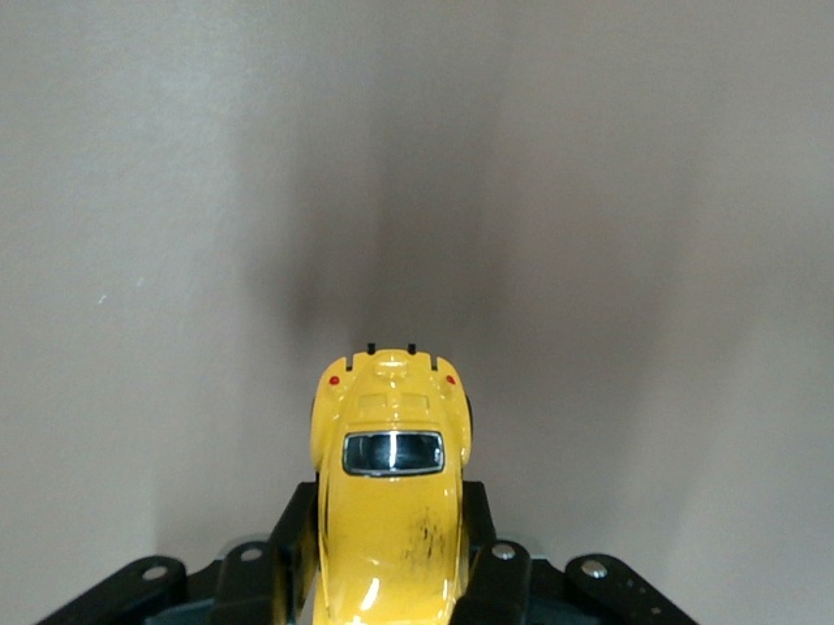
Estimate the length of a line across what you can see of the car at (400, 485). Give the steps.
Actual span ≈ 3.8 cm
Endpoints: (318, 485), (461, 485)
Span in pixels = 461 - 318 = 143 px
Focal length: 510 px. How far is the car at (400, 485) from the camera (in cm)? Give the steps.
Distance from the camera = focal length × actual span / span in pixels = 510 × 3.8 / 143 = 13.6 cm
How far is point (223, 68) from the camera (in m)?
0.206
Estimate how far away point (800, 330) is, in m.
0.324
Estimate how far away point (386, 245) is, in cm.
24.4
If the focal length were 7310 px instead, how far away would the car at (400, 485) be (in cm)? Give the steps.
Distance from the camera = focal length × actual span / span in pixels = 7310 × 3.8 / 143 = 194.3 cm
